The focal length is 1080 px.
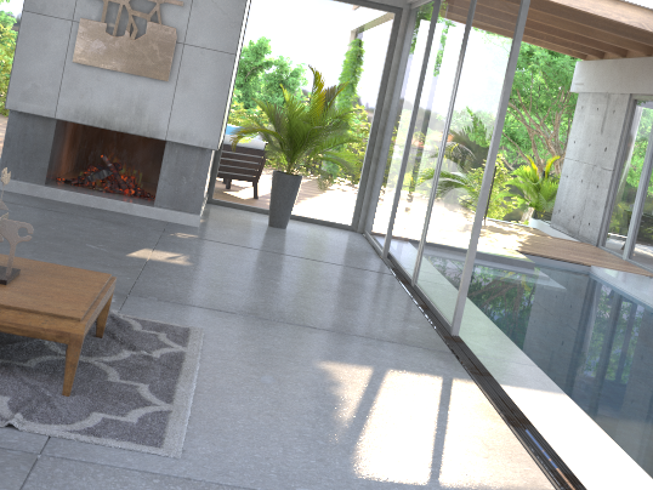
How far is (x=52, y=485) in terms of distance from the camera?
3749 mm

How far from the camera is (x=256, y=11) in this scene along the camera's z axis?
12.3 m

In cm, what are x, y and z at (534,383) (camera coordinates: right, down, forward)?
(130, 86, 676)

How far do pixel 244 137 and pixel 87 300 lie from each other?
7673 mm

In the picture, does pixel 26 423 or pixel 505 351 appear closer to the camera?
pixel 26 423

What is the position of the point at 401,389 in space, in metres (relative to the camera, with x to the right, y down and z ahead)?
(0.41, 0.79, 5.95)

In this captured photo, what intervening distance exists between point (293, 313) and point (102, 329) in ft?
6.30

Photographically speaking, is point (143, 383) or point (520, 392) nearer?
point (143, 383)

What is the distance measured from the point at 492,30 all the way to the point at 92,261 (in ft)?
11.4

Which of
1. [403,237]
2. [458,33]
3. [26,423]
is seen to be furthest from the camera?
[403,237]

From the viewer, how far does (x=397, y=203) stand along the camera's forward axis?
35.6 ft

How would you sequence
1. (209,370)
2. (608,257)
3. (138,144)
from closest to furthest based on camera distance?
(209,370), (138,144), (608,257)

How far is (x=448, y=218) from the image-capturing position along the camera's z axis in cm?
855

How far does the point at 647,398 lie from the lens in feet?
23.9

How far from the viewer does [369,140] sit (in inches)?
496

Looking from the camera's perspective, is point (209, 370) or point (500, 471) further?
point (209, 370)

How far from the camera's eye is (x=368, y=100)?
12563mm

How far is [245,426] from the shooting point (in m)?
4.79

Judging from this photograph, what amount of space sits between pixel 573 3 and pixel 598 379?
759 cm

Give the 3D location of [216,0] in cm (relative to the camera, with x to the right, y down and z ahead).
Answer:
(-105, -233, 1017)

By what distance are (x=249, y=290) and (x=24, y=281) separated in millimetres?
2894

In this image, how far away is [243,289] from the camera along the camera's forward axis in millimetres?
7865

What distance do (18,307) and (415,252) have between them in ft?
18.0
